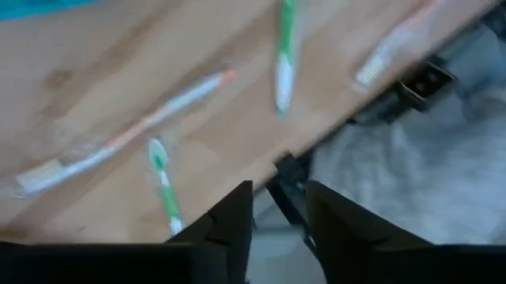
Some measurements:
To bring the tool in line with the green toothbrush at pixel [159, 157], nudge it left.
The forward distance from the fingertips along the gripper's pointing direction to the green toothbrush at pixel [159, 157] is 119 mm.
